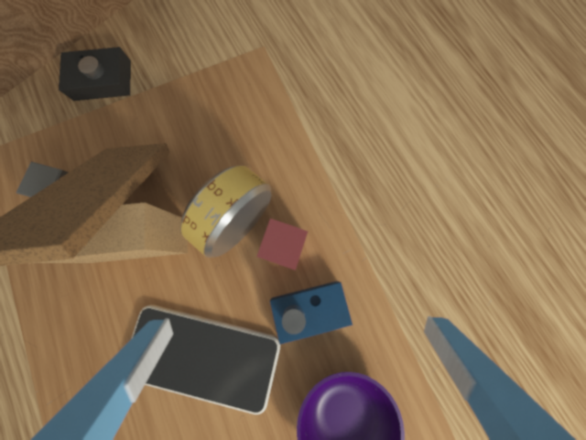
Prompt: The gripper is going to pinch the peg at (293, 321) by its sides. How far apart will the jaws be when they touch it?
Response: 0.020 metres

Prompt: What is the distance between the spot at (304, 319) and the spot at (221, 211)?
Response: 0.114 metres

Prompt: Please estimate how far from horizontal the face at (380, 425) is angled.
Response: 44 deg

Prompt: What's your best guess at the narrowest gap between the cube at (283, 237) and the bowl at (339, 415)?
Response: 0.096 metres

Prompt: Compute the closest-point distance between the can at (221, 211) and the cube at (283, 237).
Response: 0.014 metres

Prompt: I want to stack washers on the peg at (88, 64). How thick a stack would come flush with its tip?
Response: 0.009 metres

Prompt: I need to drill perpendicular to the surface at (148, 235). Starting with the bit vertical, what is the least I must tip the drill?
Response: 88 deg

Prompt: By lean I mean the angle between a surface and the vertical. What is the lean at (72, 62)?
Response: 90 deg

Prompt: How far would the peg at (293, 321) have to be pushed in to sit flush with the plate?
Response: 0.022 metres

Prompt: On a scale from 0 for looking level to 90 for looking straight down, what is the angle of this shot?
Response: 80 deg

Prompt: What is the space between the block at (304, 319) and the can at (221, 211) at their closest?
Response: 0.063 metres

